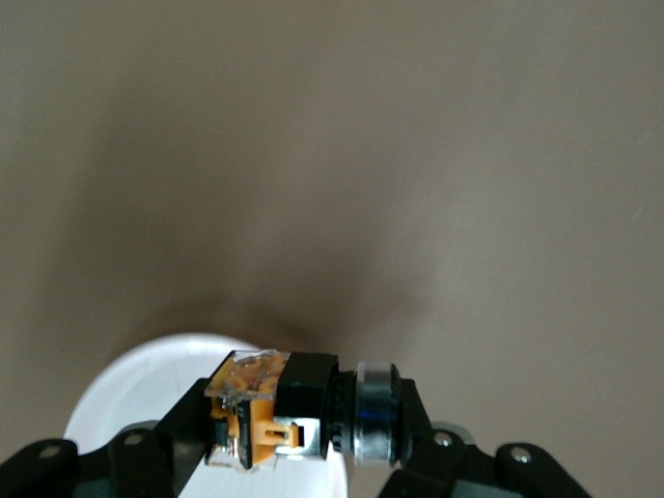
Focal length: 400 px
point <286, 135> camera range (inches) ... 10
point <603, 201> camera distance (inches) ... 10
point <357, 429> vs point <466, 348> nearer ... point <357, 429>
